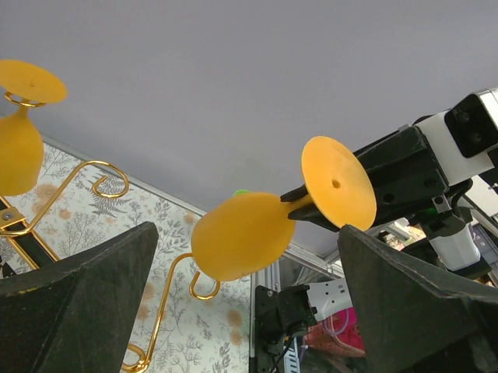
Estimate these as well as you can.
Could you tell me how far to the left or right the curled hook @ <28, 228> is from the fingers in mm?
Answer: 180 left
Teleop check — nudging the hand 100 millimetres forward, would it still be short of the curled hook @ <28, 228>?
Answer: no
